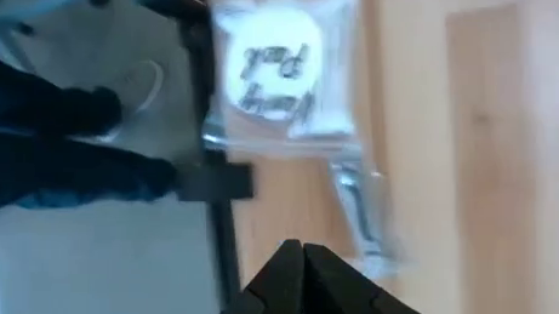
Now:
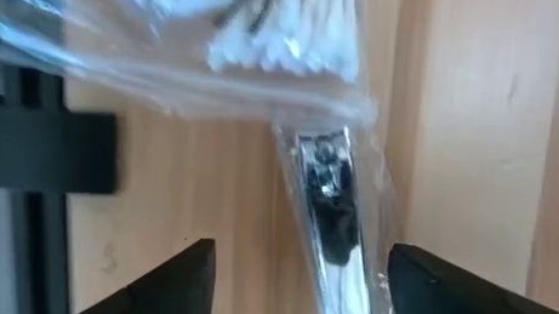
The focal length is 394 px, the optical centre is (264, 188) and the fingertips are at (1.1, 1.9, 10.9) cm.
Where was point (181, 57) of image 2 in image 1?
[277, 136]
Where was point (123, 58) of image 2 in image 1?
[251, 139]
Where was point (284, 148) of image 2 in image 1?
[328, 167]
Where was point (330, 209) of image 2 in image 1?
[353, 187]
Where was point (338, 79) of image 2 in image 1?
[344, 135]
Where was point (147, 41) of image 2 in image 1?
[261, 131]
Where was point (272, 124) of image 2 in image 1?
[320, 157]
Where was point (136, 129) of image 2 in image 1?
[260, 167]
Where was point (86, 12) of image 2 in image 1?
[234, 123]
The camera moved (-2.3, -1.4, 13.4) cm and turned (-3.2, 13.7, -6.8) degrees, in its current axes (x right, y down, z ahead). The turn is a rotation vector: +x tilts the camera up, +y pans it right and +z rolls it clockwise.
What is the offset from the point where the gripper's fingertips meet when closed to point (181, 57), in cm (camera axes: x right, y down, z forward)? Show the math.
Match in image 1: (277, 136)
Lens distortion: small
Without the rotation = (277, 136) rotated by (3.2, -13.7, 6.8) degrees = (189, 108)
Shift in y = 108 - 57 = 51 px
Pixels from centre = 108 - 188 = -80 px
Depth = (focal length * move down - pixels from centre * move ahead) / shift = (394 * (-1.4) - (-80) * 13.4) / 51 = (-551.6 - (-1072)) / 51 = 520.4 / 51 = 10.2 cm
Right of the camera = (x - centre x) * depth / focal length = (181 - 264) * 10.2 / 394 = -2.1 cm
Down from the camera = (y - centre y) * depth / focal length = (57 - 188) * 10.2 / 394 = -3.4 cm
From the fingertips = (right, down, depth) - fingertips = (-2.1, -3.4, 10.2) - (1.1, 1.9, 10.9) = (-3.2, -5.3, -0.7) cm
Would the fingertips close on that exact spot? no
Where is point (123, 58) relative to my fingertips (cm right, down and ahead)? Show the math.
Match in image 1: (251, 139)
Lens distortion: small
Without the rotation = (251, 139) rotated by (3.2, -13.7, 6.8) degrees = (161, 107)
Shift in y = 107 - 58 = 49 px
Pixels from centre = 107 - 188 = -81 px
Depth = (focal length * move down - pixels from centre * move ahead) / shift = (394 * (-1.4) - (-81) * 13.4) / 49 = (-551.6 - (-1085.4)) / 49 = 533.8 / 49 = 10.9 cm
Right of the camera = (x - centre x) * depth / focal length = (123 - 264) * 10.9 / 394 = -3.9 cm
Down from the camera = (y - centre y) * depth / focal length = (58 - 188) * 10.9 / 394 = -3.6 cm
From the fingertips = (right, down, depth) - fingertips = (-3.9, -3.6, 10.9) - (1.1, 1.9, 10.9) = (-5.0, -5.5, 0.0) cm
Would the fingertips close on that exact spot? no
